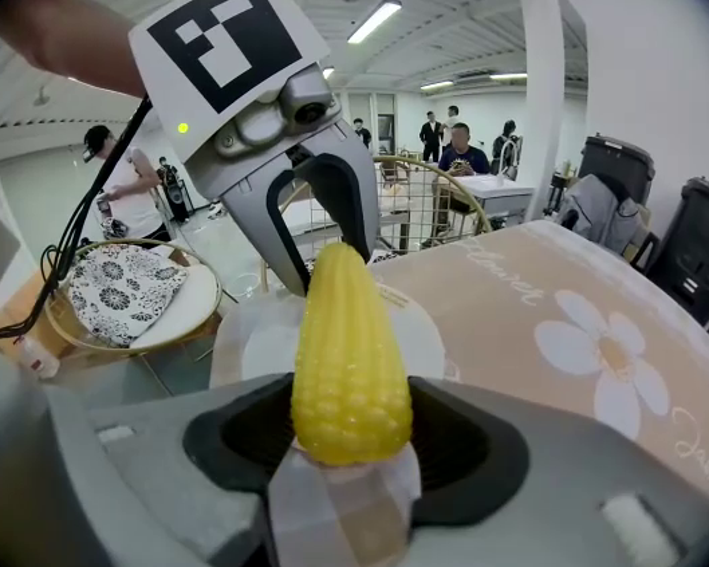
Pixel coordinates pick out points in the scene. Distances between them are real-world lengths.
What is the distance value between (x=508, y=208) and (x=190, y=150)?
1.79 m

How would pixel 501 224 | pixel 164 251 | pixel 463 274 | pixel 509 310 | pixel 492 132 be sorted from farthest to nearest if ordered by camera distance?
pixel 492 132, pixel 501 224, pixel 164 251, pixel 463 274, pixel 509 310

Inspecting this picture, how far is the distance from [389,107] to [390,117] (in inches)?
10.14

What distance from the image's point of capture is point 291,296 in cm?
20.4

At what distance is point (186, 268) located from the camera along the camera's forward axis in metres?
0.62

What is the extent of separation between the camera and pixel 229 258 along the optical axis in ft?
7.10

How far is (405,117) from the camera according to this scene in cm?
452.9

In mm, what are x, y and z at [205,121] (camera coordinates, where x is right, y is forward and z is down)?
(-74, 69, -80)

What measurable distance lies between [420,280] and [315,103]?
189 mm

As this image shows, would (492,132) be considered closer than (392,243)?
No

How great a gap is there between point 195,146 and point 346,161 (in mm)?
94

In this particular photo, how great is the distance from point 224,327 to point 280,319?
0.07 meters

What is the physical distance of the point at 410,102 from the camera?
4261 mm

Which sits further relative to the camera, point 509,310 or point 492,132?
point 492,132

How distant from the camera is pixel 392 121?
4586 millimetres

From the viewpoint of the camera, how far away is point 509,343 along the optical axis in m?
0.15

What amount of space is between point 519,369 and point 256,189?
0.23m

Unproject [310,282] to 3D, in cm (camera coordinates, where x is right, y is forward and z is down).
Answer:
(-3.3, 14.7, -0.1)

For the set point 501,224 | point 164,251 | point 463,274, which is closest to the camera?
point 463,274

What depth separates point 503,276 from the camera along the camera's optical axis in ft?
0.70

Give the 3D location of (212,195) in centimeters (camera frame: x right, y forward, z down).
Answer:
(-8.1, 9.5, -5.0)

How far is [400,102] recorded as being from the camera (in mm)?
4219

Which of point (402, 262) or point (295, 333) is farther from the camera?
point (402, 262)
